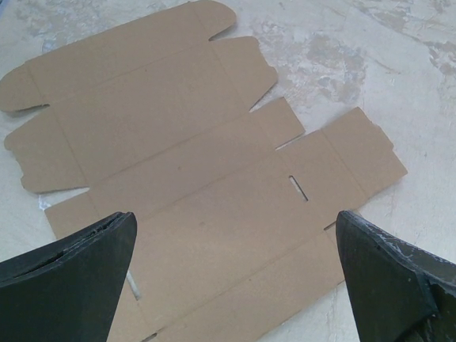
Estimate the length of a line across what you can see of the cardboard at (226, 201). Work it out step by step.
Physical size ≈ 33.5 cm
Endpoints: (131, 22), (289, 317)
Size in the image = √((289 − 131)² + (317 − 22)²) = 335 px
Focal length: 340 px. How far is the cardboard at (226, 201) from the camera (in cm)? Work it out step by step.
Depth = focal length × physical size ÷ size in the image = 340 × 33.5 ÷ 335 = 34.0 cm
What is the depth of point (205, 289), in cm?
30.2
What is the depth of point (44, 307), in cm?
8.3
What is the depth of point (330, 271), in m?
0.321
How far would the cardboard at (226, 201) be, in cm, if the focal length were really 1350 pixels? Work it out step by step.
Depth = focal length × physical size ÷ size in the image = 1350 × 33.5 ÷ 335 = 135.0 cm
